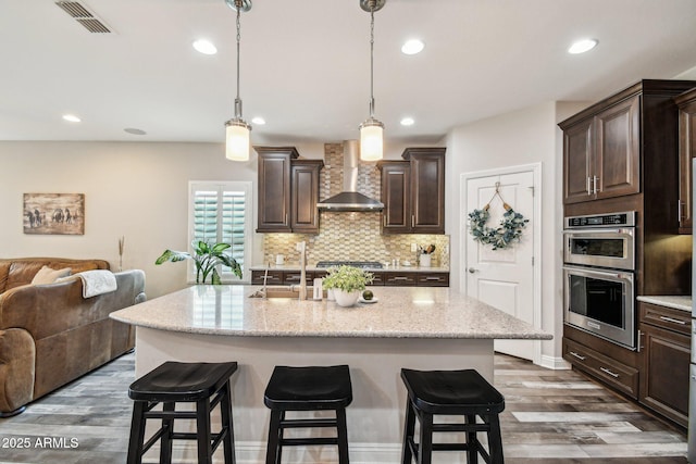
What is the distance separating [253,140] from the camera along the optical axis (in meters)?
4.69

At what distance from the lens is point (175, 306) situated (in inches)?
76.7

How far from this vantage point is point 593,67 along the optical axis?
2.66m

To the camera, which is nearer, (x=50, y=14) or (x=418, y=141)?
(x=50, y=14)

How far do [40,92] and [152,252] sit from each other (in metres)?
2.40

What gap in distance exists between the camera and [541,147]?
3367 millimetres

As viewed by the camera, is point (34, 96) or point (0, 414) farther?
point (34, 96)

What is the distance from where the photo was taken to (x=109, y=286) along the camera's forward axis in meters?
3.19

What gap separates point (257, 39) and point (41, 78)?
88.8 inches

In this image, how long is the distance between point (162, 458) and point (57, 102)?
3.86 metres

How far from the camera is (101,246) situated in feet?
16.0

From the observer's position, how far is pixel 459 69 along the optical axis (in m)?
2.69

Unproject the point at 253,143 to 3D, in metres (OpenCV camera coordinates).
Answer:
(-1.41, -1.32, 4.76)

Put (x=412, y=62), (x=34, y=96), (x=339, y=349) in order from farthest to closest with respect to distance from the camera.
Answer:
(x=34, y=96) → (x=412, y=62) → (x=339, y=349)

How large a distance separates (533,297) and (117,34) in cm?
432

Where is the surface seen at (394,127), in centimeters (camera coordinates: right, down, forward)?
(60, -136, 414)

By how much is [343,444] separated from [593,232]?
9.02 feet

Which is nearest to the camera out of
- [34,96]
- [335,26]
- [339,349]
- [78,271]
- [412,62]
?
[339,349]

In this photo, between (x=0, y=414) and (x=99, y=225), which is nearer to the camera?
(x=0, y=414)

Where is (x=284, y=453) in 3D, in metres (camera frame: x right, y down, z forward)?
(-0.37, 1.30, 1.86)

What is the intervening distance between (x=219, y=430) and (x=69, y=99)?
12.2 feet

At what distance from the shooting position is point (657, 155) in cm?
243

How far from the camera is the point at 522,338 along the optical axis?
1.44m
